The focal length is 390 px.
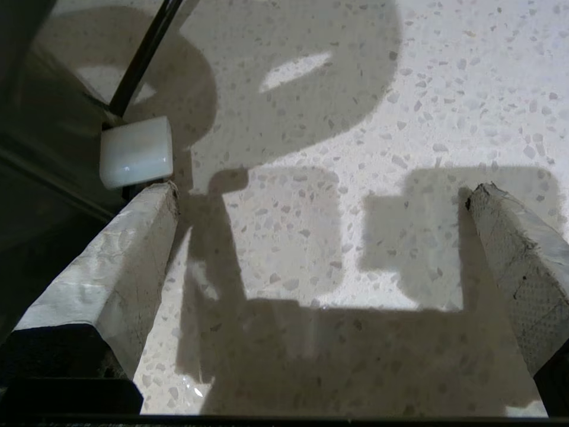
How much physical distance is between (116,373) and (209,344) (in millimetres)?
58

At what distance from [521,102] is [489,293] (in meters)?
0.07

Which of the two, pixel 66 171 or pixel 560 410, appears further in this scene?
pixel 66 171

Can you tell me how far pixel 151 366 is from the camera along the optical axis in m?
0.14

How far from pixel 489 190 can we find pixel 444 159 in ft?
0.09

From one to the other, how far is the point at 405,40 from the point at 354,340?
0.12 meters

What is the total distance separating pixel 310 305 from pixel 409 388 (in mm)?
40

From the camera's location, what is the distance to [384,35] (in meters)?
0.17

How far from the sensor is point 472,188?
0.441ft

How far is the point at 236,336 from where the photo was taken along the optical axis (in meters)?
0.13

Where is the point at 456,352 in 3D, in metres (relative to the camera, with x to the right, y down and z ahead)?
(0.053, 0.043, 0.117)

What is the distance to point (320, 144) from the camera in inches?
6.00

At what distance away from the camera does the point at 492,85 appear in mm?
147

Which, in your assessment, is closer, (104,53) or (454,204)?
(454,204)

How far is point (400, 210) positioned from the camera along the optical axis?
0.449ft

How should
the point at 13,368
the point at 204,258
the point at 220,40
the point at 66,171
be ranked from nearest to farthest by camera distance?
the point at 13,368 → the point at 66,171 → the point at 204,258 → the point at 220,40

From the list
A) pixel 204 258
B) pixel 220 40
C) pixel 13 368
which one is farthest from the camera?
pixel 220 40

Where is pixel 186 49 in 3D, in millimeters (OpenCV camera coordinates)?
(-47, -79, 185)

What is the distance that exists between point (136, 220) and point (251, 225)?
0.05 meters

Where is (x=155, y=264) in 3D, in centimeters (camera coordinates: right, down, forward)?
(-3.5, 1.4, 10.4)

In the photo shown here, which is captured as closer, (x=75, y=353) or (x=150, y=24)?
(x=75, y=353)

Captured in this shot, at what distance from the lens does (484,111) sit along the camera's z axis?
14.4 cm

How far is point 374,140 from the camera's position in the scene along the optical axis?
5.84 inches
